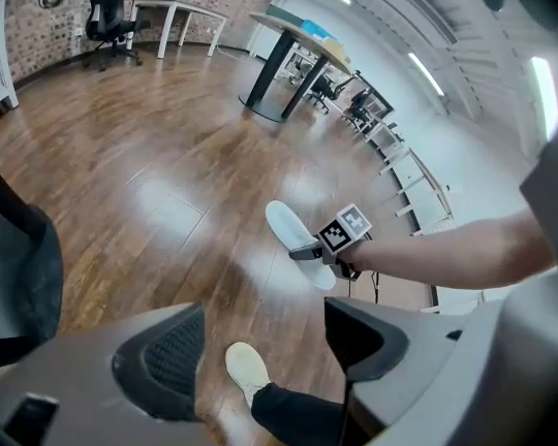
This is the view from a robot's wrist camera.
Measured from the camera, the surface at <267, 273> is 64 centimeters away.
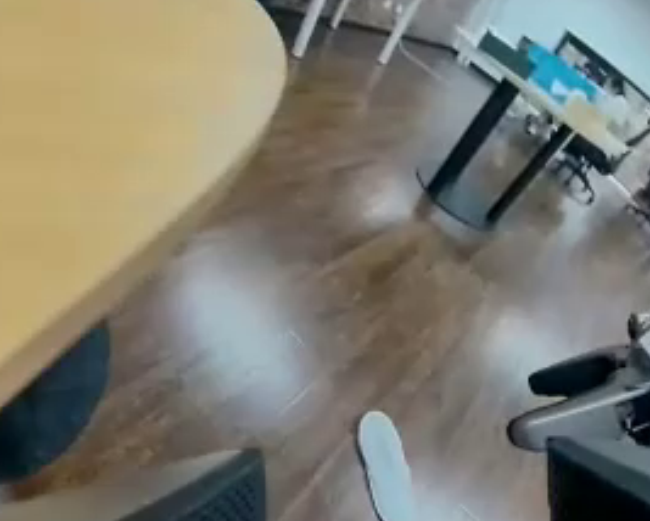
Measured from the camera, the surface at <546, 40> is 523 centimeters away.
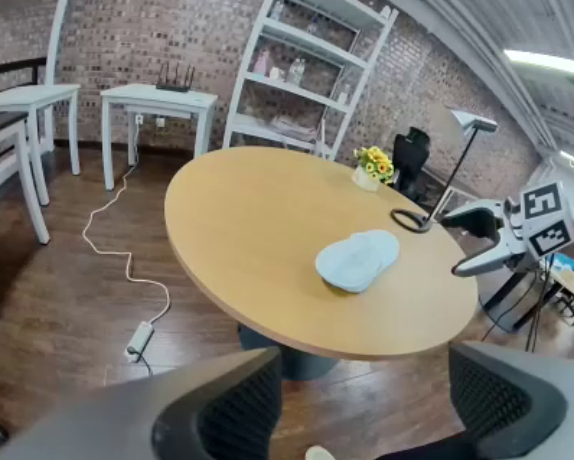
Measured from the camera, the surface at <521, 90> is 200 centimeters away.
